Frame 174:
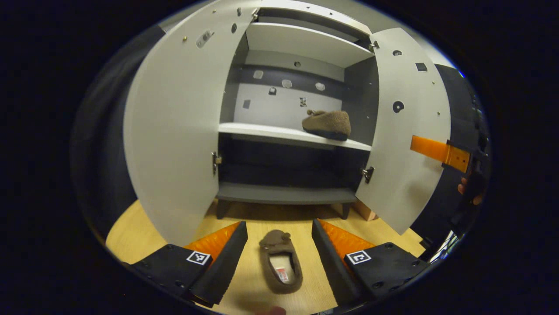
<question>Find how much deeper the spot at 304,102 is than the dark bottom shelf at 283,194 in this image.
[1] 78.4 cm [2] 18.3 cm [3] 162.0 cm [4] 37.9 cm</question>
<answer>2</answer>
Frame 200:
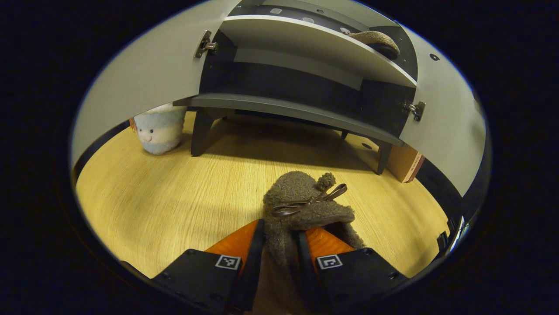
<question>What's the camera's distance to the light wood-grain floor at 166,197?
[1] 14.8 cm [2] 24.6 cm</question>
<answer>1</answer>
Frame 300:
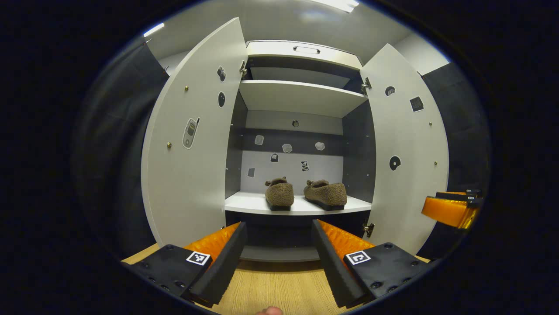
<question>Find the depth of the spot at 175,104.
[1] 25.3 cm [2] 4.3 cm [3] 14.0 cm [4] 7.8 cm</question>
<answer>3</answer>
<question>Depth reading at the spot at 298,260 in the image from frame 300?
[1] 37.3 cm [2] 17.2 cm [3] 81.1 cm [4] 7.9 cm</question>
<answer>1</answer>
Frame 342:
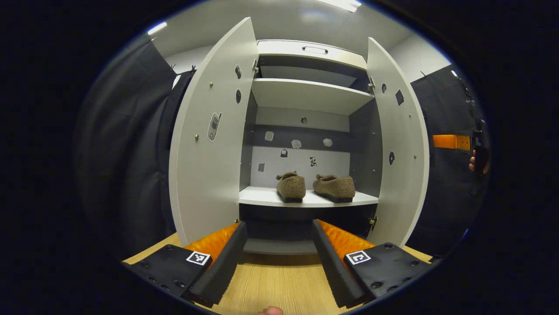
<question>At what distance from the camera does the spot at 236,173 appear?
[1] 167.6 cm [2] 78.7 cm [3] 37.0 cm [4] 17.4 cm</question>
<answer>3</answer>
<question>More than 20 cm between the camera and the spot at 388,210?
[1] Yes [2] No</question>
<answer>1</answer>
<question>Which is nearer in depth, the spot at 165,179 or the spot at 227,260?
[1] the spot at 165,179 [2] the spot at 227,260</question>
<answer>2</answer>
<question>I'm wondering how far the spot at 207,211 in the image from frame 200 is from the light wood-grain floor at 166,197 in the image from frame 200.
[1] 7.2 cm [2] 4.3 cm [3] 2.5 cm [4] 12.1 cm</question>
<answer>1</answer>
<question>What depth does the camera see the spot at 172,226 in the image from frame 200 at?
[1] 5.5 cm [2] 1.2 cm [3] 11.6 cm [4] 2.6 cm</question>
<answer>3</answer>
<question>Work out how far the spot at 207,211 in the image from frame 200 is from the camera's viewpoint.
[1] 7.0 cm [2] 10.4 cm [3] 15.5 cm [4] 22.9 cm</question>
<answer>3</answer>
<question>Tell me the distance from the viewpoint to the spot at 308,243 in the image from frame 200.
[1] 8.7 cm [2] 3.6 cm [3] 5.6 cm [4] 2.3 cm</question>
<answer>1</answer>
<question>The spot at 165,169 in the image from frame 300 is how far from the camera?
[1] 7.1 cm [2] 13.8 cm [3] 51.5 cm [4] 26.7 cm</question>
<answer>2</answer>
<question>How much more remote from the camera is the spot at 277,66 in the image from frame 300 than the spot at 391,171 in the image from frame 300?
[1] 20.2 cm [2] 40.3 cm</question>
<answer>1</answer>
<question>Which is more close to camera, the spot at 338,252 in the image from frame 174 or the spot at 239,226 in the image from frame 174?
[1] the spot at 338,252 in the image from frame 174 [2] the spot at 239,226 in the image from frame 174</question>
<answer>1</answer>
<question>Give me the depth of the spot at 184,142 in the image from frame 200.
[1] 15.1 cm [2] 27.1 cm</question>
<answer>2</answer>
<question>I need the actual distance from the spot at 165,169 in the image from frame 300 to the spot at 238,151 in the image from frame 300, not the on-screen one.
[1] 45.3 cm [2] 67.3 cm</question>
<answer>1</answer>
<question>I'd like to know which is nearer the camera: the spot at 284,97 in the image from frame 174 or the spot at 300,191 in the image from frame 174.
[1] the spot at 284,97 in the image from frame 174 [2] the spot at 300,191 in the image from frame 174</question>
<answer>2</answer>
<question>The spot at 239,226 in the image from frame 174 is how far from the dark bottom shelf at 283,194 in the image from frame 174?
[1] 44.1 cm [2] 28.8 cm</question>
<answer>2</answer>
